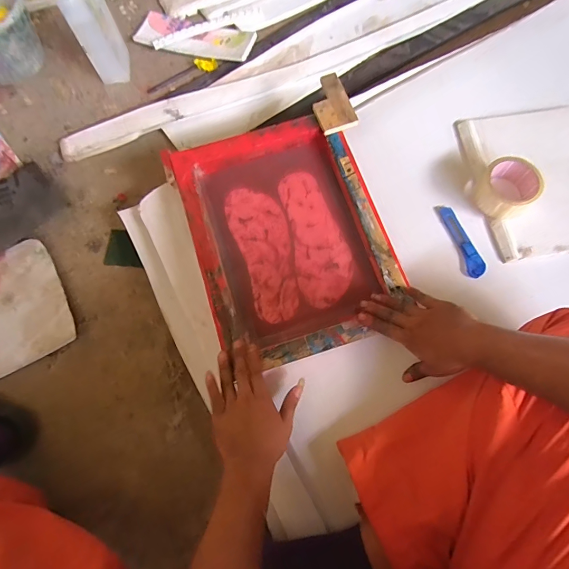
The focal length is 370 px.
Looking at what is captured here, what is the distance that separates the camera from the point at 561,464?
391mm

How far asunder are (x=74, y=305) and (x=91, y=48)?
50.5cm

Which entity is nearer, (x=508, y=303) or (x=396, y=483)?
(x=396, y=483)

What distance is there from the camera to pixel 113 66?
2.515ft

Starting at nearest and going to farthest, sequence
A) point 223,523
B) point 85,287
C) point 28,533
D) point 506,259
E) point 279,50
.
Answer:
point 223,523
point 28,533
point 506,259
point 85,287
point 279,50

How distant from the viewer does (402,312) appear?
1.844 ft

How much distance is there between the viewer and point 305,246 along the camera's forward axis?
0.643 metres

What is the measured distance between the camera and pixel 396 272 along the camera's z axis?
0.595 meters

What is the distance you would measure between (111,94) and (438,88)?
69.1 cm

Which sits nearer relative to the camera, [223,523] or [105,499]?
[223,523]

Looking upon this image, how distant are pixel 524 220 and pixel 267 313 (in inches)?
18.24

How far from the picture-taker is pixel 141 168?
776 mm

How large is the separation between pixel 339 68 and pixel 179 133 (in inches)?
15.26

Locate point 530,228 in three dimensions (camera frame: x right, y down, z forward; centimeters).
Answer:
(41.4, -9.5, 62.5)

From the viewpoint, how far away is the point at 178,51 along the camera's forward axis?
83.1cm

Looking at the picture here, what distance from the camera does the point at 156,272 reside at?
2.176ft

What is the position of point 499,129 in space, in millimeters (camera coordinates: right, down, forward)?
(394, -285, 679)

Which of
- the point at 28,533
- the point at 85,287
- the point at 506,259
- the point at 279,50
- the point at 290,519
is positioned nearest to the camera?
the point at 28,533

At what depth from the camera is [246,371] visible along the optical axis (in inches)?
21.70

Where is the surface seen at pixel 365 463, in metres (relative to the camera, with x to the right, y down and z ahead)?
(0.110, 0.244, 0.505)

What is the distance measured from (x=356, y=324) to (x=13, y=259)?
649 mm

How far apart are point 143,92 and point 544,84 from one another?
88.4cm

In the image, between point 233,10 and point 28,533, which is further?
point 233,10
